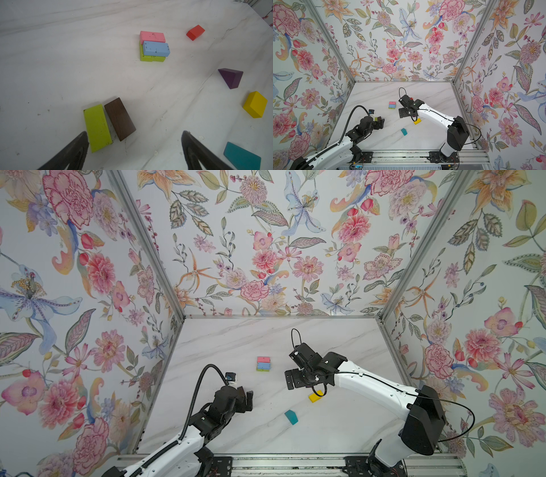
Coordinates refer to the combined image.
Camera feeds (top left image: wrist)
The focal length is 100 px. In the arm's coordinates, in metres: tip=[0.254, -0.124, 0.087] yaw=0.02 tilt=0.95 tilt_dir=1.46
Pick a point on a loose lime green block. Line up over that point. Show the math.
Loose lime green block: at (96, 126)
Going straight down, the gripper lands at: (126, 136)
Gap right in the picture ≈ -0.048 m
Gap up in the picture ≈ 0.014 m
Picture right, in the arm's axes = (cos(yaw), sin(yaw)) = (cos(0.02), sin(0.02)) = (1.000, 0.020)
Picture up, in the arm's axes = (-sin(yaw), cos(yaw)) = (-0.020, 1.000)
Move = gap right × picture right + gap up × picture up = -0.048 × (1.000, 0.020) + 0.014 × (-0.020, 1.000) = (-0.048, 0.013) m
New position = tip + move = (0.254, -0.124) + (-0.048, 0.013) = (0.206, -0.111) m
Length of the move = √((-0.048)² + 0.013²) = 0.050 m
Lined up to begin with (within 0.02 m)? 0.050 ≥ 0.02, so no
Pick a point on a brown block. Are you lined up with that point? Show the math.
Brown block: at (119, 118)
Going straight down, the gripper lands at: (126, 136)
Gap right in the picture ≈ -0.013 m
Gap up in the picture ≈ 0.026 m
Picture right, in the arm's axes = (cos(yaw), sin(yaw)) = (cos(0.02), sin(0.02)) = (1.000, 0.020)
Picture up, in the arm's axes = (-sin(yaw), cos(yaw)) = (-0.020, 1.000)
Move = gap right × picture right + gap up × picture up = -0.013 × (1.000, 0.020) + 0.026 × (-0.020, 1.000) = (-0.014, 0.026) m
New position = tip + move = (0.254, -0.124) + (-0.014, 0.026) = (0.240, -0.098) m
Length of the move = √((-0.014)² + 0.026²) = 0.030 m
Lined up (within 0.02 m)? 0.030 ≥ 0.02, so no
